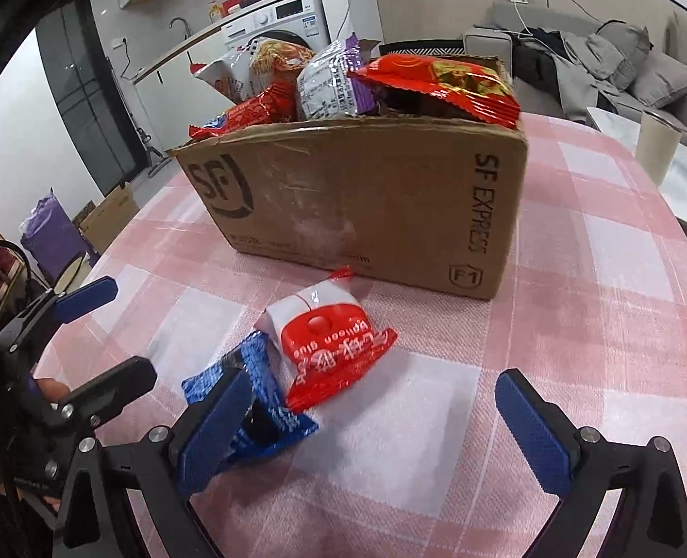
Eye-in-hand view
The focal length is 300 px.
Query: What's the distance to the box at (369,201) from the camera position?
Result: around 15.0 cm
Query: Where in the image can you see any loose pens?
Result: no loose pens visible
